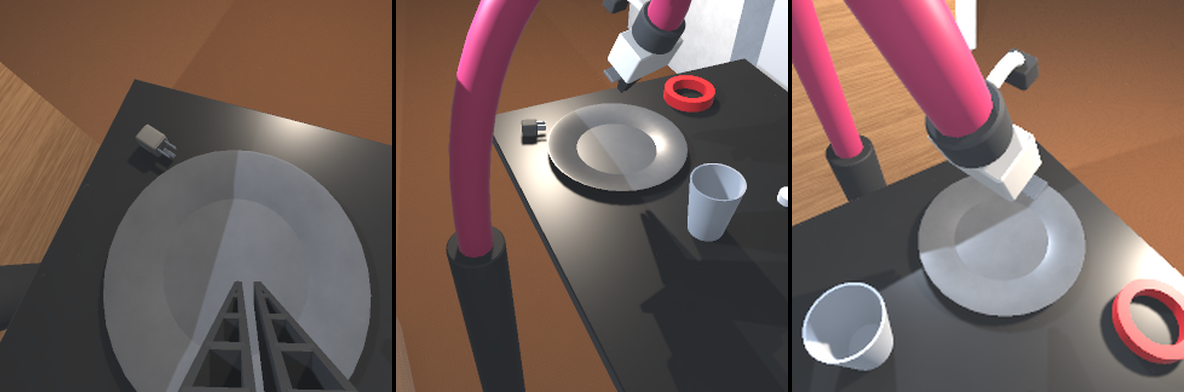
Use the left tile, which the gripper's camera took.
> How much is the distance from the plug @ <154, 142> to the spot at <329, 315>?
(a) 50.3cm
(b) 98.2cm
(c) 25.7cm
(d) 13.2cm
c
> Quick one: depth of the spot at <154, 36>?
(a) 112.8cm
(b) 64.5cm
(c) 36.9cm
a
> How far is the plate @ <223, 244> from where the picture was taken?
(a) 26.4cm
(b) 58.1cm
a
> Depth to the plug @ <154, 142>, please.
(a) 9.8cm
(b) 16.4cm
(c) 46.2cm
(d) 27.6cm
d
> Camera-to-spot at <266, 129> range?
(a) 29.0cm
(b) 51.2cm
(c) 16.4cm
a
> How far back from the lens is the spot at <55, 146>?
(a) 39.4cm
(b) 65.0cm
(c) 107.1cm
b
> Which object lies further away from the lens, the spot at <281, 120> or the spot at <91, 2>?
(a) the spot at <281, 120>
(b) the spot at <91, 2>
b
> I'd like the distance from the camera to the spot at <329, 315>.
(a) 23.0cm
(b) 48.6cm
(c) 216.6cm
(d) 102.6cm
a
